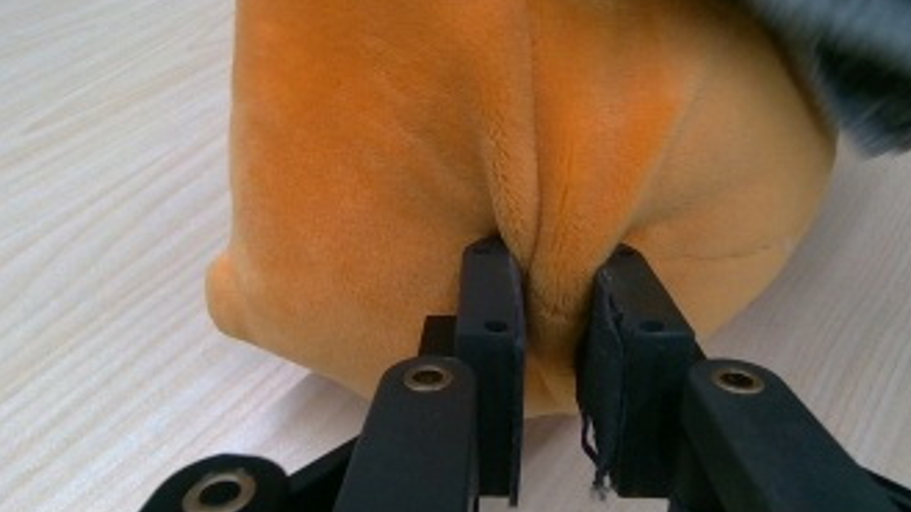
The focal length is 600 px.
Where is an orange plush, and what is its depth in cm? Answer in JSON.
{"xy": [510, 81], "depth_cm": 8.8}
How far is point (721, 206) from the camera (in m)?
0.11
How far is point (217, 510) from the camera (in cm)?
5.6
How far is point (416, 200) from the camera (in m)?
0.10
